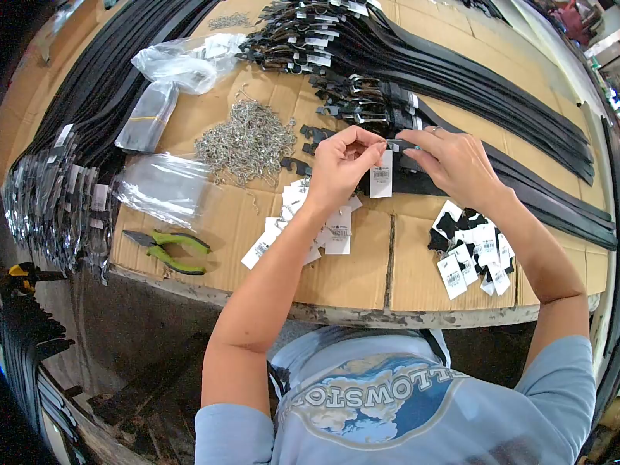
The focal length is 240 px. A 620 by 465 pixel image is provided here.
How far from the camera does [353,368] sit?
25.7 centimetres

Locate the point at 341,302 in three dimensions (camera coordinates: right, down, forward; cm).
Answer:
(4.3, 10.2, 33.2)

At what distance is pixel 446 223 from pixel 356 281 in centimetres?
18.2

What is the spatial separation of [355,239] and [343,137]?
15.0 cm

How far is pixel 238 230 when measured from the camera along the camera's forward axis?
0.333m

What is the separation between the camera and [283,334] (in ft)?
1.383

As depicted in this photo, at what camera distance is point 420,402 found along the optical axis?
182mm

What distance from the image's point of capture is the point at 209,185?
32.6cm

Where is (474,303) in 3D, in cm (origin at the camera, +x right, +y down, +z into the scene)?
(28.5, 12.9, 33.3)

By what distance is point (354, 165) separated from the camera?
0.267 m

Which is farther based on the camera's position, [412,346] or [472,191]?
[412,346]

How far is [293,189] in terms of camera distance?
33.5cm

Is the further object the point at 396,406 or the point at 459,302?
the point at 459,302

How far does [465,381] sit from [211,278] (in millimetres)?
343

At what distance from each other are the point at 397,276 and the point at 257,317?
210mm

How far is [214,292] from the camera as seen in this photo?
325 mm

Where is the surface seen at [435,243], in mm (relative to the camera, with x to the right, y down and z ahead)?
(204, 19, 348)

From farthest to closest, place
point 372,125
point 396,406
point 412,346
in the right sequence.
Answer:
point 372,125, point 412,346, point 396,406

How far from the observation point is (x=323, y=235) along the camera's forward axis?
336mm

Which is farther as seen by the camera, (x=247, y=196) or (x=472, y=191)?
(x=247, y=196)

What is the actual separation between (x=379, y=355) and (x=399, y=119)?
34.2cm

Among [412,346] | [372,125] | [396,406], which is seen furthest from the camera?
[372,125]

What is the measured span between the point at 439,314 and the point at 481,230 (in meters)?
0.166
